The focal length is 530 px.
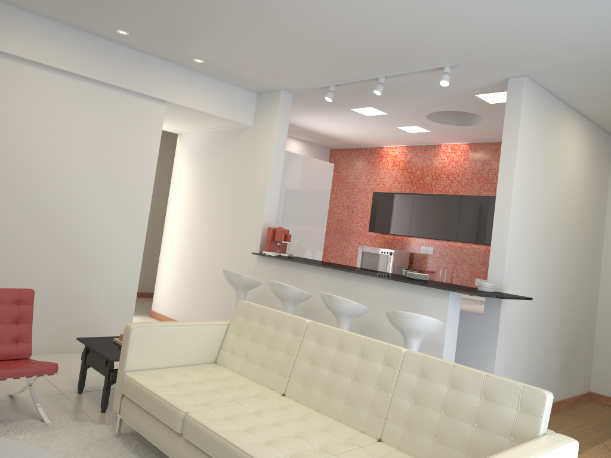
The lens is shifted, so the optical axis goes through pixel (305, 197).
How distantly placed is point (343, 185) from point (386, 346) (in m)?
6.72

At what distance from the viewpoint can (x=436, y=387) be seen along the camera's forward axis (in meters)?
2.72

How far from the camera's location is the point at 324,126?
322 inches

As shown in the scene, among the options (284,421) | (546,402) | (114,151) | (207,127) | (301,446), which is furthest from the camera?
(207,127)

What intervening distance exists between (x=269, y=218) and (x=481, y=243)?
9.76 feet

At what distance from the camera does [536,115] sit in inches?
197

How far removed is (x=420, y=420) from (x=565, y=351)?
3772 millimetres

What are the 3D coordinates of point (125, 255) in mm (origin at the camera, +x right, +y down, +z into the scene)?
(-1940, 621, 5677)

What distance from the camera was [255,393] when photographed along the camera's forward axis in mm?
3392

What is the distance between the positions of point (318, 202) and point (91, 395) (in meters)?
3.77

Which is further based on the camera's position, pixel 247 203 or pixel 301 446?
pixel 247 203

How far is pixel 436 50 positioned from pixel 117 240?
3.72 m

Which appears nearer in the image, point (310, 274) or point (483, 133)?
point (310, 274)

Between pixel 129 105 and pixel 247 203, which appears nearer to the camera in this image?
pixel 129 105

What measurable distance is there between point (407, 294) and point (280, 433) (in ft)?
7.15

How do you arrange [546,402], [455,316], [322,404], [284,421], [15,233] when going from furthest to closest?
[15,233], [455,316], [322,404], [284,421], [546,402]

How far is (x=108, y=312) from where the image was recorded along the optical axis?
558 cm

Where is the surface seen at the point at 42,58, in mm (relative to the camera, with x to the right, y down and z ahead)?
(-2471, -1308, 4966)

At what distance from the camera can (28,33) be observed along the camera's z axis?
16.0 ft

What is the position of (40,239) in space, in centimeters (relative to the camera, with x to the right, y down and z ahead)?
(-256, 40, 509)

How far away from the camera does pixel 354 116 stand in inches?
286

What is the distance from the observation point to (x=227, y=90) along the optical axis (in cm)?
639

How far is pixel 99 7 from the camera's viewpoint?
14.9 feet
